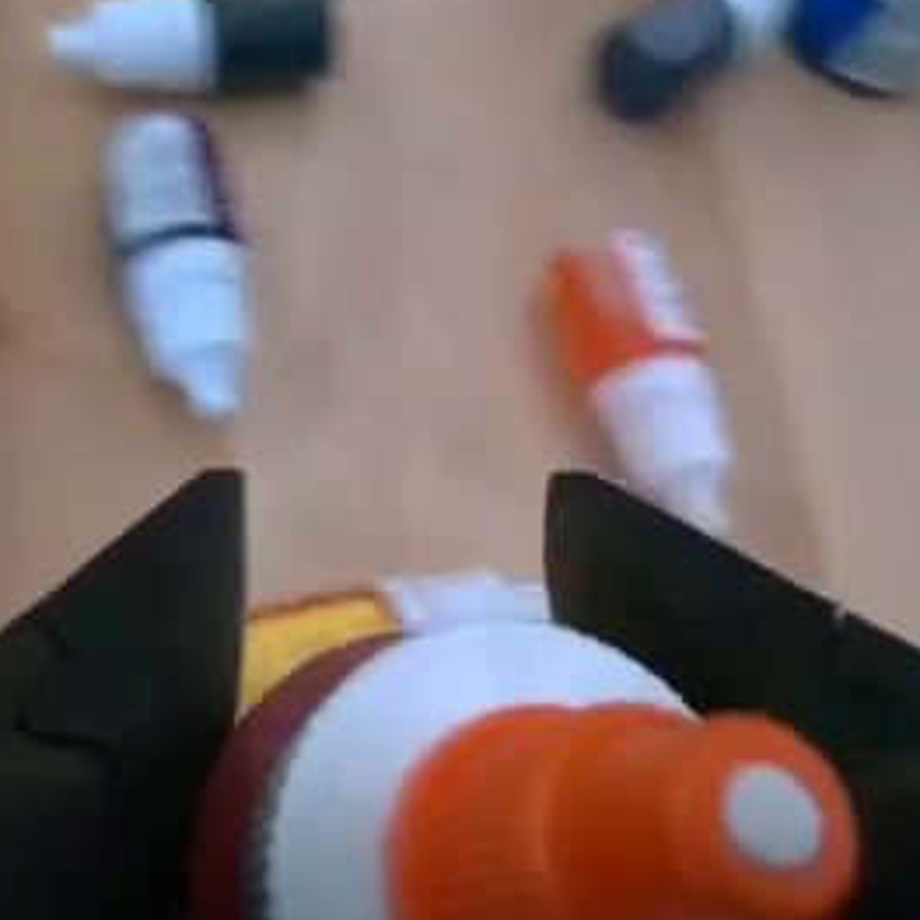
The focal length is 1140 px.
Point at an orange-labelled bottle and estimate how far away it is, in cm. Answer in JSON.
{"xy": [613, 830], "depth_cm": 4.9}
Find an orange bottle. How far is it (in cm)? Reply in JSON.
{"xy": [613, 295], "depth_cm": 17.7}
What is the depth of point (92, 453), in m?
0.167
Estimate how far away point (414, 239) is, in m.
0.195
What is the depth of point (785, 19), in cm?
23.4
